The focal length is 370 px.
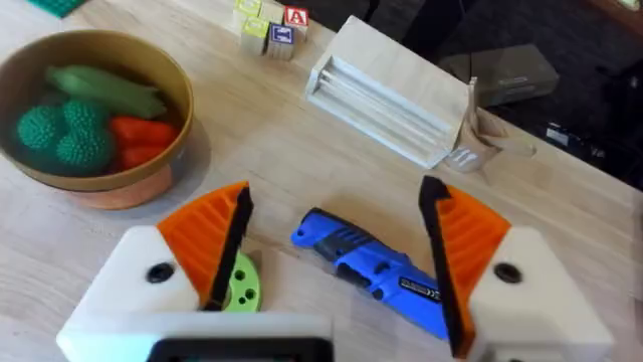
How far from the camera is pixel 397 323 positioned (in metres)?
0.37

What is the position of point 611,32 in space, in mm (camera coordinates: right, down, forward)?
(1762, -885, 2268)

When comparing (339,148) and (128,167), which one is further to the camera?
(339,148)

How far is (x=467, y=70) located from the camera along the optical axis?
61.92 inches

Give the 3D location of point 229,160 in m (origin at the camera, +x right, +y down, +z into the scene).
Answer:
(-0.104, -0.017, 0.398)

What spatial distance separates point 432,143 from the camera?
0.45m

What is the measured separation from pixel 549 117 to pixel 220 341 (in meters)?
2.07

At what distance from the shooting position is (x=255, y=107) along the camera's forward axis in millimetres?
436

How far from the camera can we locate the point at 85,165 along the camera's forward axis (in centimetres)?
26.7

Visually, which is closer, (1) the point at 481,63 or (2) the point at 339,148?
(2) the point at 339,148

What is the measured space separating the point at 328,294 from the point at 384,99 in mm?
232

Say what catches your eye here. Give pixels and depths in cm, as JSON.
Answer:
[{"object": "blue screwdriver", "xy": [372, 266], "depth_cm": 34.2}, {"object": "pale wooden box", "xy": [393, 96], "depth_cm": 43.4}, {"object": "tan bucket", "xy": [120, 186], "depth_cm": 27.4}]

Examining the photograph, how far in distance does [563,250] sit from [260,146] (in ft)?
1.30

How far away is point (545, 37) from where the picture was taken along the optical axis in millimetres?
2099

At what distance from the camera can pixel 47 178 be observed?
9.90 inches

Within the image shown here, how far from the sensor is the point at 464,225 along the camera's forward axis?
5.63 inches

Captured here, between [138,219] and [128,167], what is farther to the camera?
[138,219]

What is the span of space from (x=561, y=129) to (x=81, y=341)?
2.06 m
